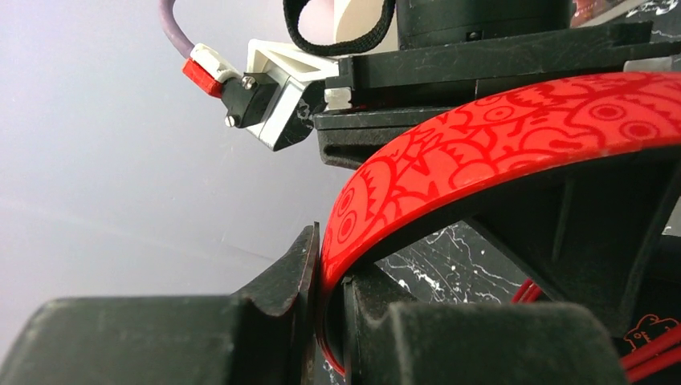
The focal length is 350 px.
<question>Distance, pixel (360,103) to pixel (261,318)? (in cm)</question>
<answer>9 centimetres.</answer>
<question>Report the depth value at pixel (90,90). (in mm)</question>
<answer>523 millimetres.</answer>
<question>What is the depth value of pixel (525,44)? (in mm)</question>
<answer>92 millimetres.</answer>
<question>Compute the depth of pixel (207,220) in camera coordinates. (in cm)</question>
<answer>62 centimetres.</answer>
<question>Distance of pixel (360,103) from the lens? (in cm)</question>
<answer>12 centimetres.</answer>
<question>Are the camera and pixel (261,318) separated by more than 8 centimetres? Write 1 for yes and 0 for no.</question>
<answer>0</answer>
